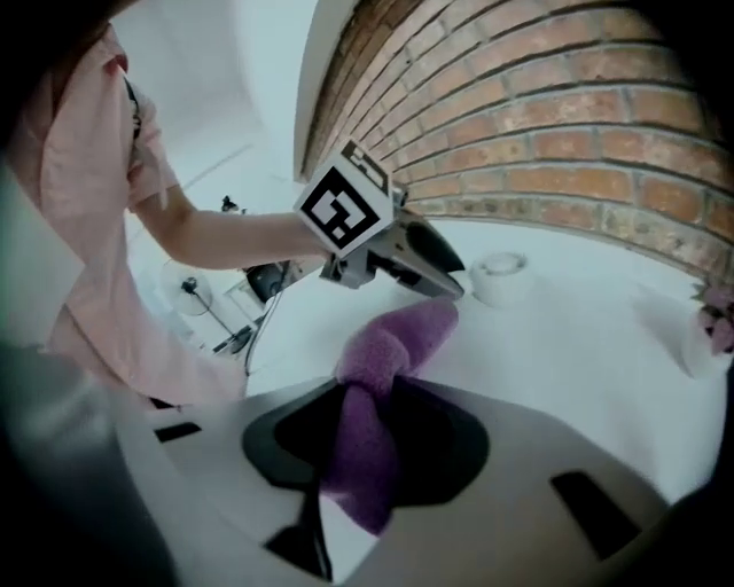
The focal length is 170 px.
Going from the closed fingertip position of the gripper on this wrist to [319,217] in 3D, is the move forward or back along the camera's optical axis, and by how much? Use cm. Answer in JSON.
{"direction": "forward", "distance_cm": 2.3}

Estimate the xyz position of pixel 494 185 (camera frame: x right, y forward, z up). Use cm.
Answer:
(27.0, 28.5, 22.2)

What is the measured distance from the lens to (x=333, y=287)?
40.3cm

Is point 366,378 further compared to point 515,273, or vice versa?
point 515,273

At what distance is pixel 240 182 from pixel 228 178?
0.166 m

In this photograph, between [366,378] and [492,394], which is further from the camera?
[492,394]

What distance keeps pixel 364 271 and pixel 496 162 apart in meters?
0.362

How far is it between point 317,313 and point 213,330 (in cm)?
263.0

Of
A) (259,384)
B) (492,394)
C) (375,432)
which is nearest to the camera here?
(375,432)

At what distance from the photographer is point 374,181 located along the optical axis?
11.8 centimetres

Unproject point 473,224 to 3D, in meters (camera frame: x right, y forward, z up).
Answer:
(0.264, 0.380, 0.164)

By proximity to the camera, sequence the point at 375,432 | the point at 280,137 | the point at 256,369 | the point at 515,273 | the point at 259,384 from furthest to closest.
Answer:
the point at 280,137, the point at 256,369, the point at 259,384, the point at 515,273, the point at 375,432

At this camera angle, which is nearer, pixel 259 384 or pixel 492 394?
pixel 492 394

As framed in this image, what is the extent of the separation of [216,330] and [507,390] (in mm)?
2901

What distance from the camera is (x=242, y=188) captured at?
5.358 feet

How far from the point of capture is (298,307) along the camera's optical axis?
385mm

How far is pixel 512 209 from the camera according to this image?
28.2 centimetres

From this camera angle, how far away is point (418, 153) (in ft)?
1.324

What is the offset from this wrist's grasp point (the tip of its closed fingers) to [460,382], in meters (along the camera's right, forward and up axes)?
(0.087, 0.022, -0.027)

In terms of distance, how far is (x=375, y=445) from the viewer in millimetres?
62

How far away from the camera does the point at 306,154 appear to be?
1200 millimetres

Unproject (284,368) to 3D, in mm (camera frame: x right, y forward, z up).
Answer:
(-122, 229, -117)

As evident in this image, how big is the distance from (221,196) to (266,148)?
789 mm

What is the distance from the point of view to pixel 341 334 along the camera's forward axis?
24.6 cm

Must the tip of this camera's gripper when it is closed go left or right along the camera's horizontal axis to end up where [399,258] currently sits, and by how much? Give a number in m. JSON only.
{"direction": "right", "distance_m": 0.035}

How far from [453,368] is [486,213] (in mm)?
384

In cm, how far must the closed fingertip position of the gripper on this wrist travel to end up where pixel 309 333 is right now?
19.8
